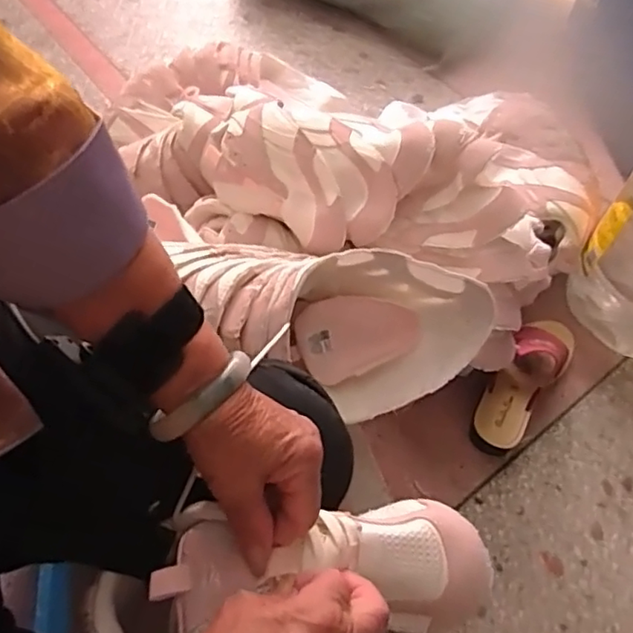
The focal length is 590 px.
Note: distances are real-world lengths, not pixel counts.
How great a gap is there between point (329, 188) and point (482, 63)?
2.482 feet

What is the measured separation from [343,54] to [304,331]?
852 mm

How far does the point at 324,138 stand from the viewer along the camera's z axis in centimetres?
69.4

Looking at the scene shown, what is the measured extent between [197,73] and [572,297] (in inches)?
27.32

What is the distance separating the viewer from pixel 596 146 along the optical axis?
1.11 metres

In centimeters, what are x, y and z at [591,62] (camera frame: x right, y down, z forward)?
(52.8, -48.6, 114.0)

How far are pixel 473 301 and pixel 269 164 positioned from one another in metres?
0.29

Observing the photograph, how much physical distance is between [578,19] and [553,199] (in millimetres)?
631

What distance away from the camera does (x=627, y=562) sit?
703 millimetres

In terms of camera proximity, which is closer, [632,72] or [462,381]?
[462,381]

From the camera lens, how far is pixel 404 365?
0.59m

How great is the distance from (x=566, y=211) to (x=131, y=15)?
106.0cm

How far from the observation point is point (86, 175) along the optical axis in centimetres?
26.0

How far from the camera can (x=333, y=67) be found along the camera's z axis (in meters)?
1.19

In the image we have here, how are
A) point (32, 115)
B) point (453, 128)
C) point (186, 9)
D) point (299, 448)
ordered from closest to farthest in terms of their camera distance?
point (32, 115)
point (299, 448)
point (453, 128)
point (186, 9)

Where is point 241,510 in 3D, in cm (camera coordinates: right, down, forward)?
(-4.1, 10.6, 32.6)

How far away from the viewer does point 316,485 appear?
33.8 cm

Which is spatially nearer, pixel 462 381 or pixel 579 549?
pixel 579 549

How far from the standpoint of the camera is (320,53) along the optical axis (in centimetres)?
123.7

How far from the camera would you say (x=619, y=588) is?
2.257 feet

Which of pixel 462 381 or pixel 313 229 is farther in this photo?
pixel 462 381

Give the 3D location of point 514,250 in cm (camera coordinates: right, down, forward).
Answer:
(22.5, -7.5, 67.5)

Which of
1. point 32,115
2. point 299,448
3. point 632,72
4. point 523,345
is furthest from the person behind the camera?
point 632,72
